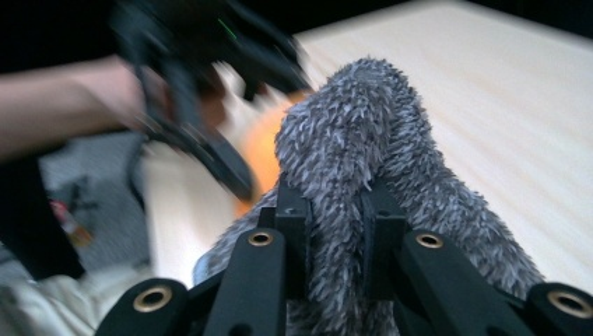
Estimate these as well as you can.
what is distance of the spot at (318, 303) to the camera
Report lengths in meters. Leave out the unit. 0.074
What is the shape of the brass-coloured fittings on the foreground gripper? The brass-coloured fittings are round, with a ring-like appearance.
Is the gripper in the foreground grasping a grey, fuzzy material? Yes, the foreground gripper is grasping a grey, fuzzy material.
Checking: how far is the fabric at pixel (362, 126) from my camera right now in meters? Leave out the unit. 0.084
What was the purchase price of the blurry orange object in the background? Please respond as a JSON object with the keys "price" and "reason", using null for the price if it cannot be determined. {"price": null, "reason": "The purchase price of the orange object cannot be determined from the photo."}
